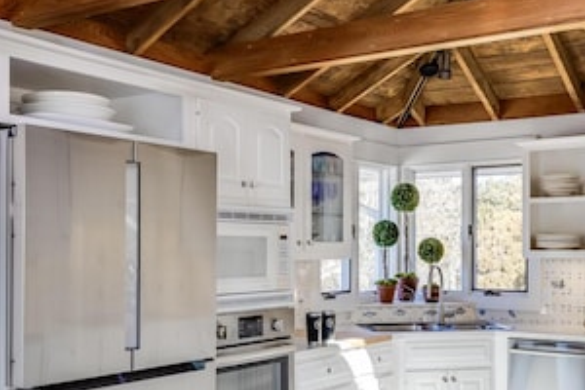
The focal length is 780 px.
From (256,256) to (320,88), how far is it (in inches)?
74.6

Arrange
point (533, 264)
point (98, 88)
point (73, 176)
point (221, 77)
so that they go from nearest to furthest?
point (73, 176), point (98, 88), point (221, 77), point (533, 264)

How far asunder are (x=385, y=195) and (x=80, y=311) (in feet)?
12.0

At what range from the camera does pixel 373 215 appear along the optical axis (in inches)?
241

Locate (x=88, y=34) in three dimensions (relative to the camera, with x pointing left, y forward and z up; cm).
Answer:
(99, 395, 78)

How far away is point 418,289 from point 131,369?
3.28 meters

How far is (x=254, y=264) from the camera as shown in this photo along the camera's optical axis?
13.2ft

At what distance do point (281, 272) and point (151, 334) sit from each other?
1154 mm

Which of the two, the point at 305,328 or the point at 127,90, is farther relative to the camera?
the point at 305,328

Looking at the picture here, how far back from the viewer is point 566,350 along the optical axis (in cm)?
476

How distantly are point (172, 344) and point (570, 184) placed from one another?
3213 millimetres

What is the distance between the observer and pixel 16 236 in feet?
9.20

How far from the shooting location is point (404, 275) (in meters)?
5.79

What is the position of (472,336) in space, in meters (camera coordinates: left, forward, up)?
(-1.19, 5.03, -0.93)

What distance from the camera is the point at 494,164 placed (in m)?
5.86

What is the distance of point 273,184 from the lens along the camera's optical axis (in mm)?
4182

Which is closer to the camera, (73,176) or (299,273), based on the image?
(73,176)

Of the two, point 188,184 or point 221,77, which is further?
point 221,77

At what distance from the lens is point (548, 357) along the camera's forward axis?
4.81 meters

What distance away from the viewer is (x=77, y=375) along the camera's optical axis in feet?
9.48

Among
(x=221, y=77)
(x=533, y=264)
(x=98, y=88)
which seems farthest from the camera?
(x=533, y=264)

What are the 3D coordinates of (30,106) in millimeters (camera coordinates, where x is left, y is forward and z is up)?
(1030, 3162, 344)

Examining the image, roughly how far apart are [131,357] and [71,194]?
0.68m
